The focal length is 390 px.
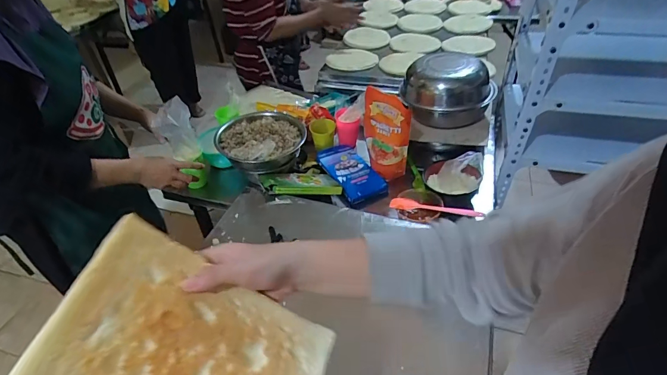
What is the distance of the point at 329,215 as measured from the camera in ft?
2.882

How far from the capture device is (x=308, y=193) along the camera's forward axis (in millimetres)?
950

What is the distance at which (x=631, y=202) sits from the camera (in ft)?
0.766

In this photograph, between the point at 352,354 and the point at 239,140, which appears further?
the point at 239,140

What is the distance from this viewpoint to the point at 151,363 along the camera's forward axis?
31.3cm

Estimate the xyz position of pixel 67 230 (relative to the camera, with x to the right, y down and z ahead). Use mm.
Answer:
(-597, 96, 864)

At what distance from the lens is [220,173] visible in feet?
3.709

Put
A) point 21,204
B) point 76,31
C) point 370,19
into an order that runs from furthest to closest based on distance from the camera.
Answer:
point 76,31
point 370,19
point 21,204

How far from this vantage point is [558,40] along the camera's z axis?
750 mm

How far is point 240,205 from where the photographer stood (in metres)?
0.902

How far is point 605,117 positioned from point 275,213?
2.594ft

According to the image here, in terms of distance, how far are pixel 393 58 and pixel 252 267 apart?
1.270m

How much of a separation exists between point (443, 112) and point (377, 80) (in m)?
0.388

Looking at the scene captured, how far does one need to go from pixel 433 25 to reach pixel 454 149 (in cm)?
94.6

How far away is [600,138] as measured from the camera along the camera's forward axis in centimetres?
92.0

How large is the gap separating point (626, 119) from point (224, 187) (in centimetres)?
104.5

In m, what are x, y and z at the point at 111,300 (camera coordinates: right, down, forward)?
(-0.177, 0.090, 0.306)

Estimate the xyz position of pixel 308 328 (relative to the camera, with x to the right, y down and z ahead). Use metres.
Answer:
(-0.028, 0.154, 0.420)

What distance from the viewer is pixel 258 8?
125.8cm

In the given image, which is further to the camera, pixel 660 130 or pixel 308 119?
pixel 308 119

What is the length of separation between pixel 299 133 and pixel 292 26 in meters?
0.565

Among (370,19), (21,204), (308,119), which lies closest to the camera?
(21,204)

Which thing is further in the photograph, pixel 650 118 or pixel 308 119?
pixel 308 119
